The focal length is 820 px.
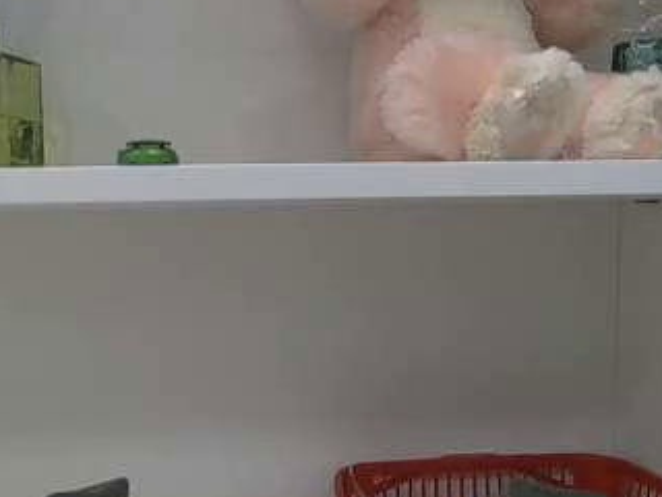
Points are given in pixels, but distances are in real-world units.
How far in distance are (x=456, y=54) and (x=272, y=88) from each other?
0.731 feet

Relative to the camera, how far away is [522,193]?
1.432 ft

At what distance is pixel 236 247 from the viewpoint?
65.4 cm

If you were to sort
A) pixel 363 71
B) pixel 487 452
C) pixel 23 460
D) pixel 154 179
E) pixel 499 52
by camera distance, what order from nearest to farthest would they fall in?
pixel 154 179 < pixel 499 52 < pixel 363 71 < pixel 23 460 < pixel 487 452

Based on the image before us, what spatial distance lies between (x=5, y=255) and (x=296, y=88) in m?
0.266

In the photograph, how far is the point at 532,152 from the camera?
1.502 feet

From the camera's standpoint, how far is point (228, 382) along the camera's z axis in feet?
2.155

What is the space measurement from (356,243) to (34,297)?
0.262m

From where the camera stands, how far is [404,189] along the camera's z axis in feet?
1.404

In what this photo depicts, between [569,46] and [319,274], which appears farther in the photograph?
[319,274]

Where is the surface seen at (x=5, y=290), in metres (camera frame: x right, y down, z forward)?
(-0.258, 0.034, 0.629)

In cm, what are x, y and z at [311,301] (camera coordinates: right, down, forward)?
(-1.7, 4.4, 66.5)

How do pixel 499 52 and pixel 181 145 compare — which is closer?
pixel 499 52

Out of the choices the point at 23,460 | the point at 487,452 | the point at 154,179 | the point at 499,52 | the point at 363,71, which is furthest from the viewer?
the point at 487,452

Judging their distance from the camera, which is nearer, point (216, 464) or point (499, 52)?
point (499, 52)

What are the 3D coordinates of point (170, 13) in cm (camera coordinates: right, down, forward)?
(-12.6, -18.3, 64.3)

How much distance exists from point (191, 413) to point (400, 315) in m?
0.189

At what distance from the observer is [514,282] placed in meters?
0.690

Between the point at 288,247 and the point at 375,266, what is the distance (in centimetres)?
7.3

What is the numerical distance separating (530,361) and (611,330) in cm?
7.5

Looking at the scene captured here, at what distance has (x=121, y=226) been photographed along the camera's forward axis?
636mm

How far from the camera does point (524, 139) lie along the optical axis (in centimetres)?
45.0

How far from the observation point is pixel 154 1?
0.641 meters
